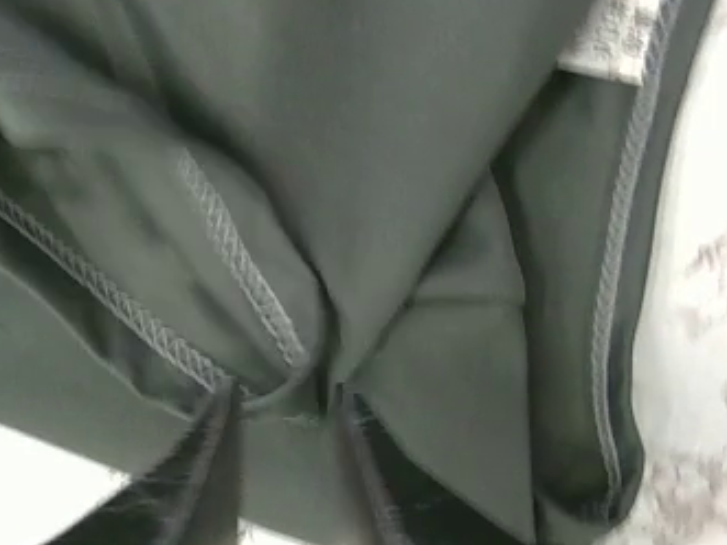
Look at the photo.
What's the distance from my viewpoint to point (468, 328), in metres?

0.194 metres.

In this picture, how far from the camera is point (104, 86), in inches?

Estimated at 7.6 inches.

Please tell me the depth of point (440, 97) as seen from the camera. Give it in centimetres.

Point (440, 97) sits about 19.7 centimetres away.

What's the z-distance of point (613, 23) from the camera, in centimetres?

Approximately 19.4 centimetres.

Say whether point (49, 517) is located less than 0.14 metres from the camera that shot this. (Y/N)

N

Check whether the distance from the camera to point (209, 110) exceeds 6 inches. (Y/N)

Y

